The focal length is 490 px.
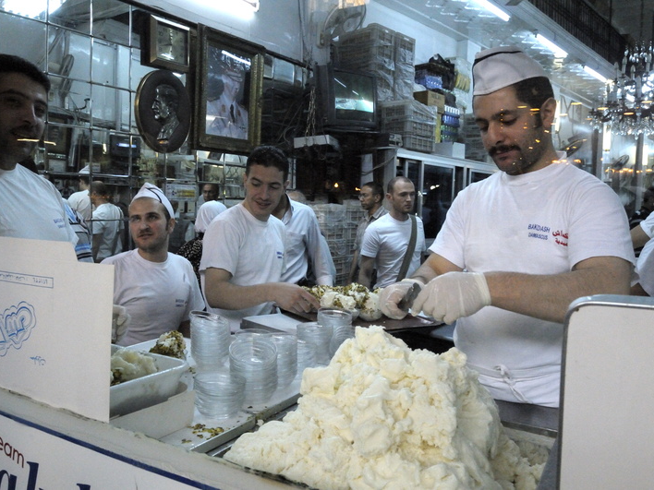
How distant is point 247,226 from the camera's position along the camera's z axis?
2337 millimetres

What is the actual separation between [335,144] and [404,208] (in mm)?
398

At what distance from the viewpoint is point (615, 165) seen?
48.6 inches

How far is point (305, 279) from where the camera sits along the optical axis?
8.93 ft

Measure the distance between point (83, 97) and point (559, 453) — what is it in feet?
5.72

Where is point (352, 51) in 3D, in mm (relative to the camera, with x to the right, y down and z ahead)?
(110, -842, 2134)

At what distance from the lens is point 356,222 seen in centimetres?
216

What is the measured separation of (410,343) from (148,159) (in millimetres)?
1524

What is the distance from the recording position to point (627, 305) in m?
0.49

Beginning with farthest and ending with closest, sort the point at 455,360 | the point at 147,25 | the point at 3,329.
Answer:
the point at 147,25 → the point at 3,329 → the point at 455,360

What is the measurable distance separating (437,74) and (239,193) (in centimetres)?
106

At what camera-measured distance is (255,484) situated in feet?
2.17

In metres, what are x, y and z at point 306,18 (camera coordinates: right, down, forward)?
(-0.09, -1.00, 2.17)

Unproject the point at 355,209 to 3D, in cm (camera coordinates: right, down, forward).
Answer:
(12, -15, 212)

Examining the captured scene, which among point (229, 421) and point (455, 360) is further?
point (229, 421)

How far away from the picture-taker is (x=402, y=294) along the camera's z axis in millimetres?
1358

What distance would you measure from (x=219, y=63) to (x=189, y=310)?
3.75ft

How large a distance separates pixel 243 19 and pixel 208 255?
103 centimetres

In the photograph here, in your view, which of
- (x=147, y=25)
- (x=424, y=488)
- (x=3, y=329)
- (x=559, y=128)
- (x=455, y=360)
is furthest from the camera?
(x=147, y=25)

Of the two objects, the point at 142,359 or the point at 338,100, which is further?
the point at 338,100

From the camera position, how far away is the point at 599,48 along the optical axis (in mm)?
1262

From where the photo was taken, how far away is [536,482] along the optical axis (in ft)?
2.76
